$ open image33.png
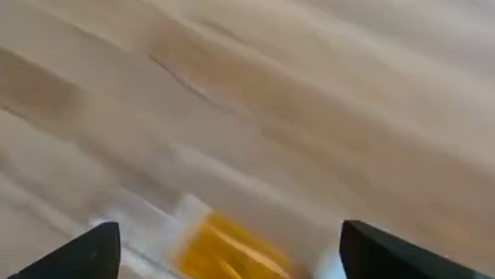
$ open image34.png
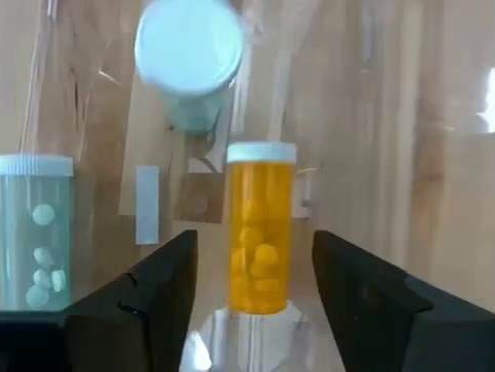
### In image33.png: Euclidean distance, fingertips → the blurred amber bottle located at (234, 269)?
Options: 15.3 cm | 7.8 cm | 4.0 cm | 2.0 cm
15.3 cm

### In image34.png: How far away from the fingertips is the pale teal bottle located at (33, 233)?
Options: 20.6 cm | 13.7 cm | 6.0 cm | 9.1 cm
9.1 cm

